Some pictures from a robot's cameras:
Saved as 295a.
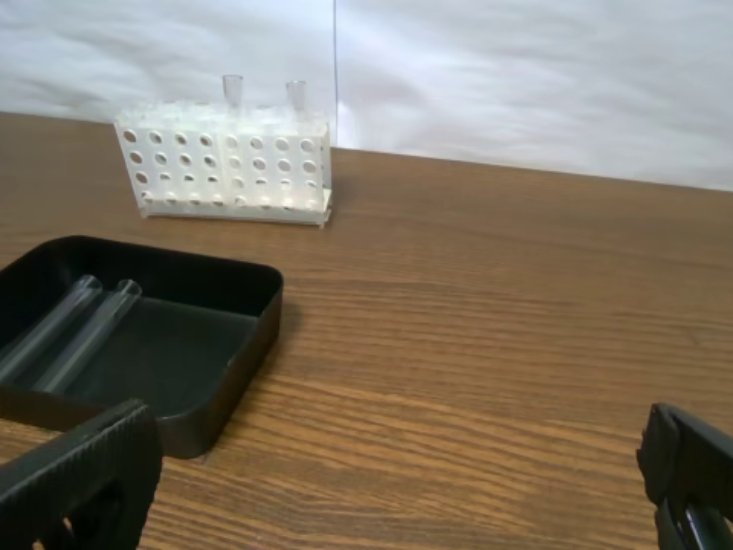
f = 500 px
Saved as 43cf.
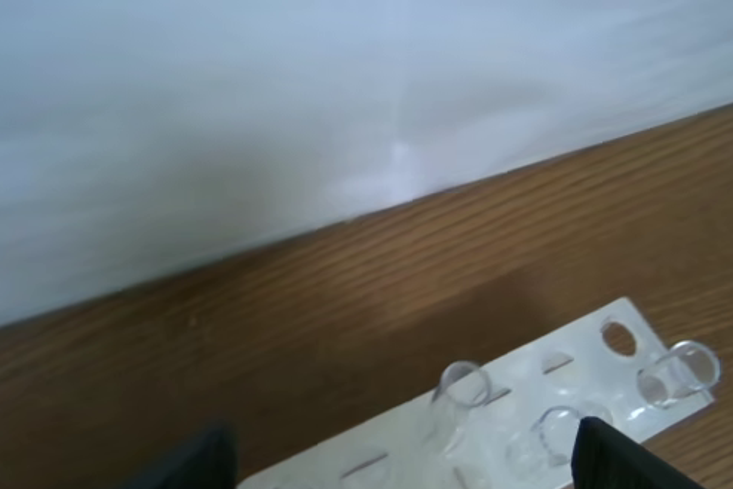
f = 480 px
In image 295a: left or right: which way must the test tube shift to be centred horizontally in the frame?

right

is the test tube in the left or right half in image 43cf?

right

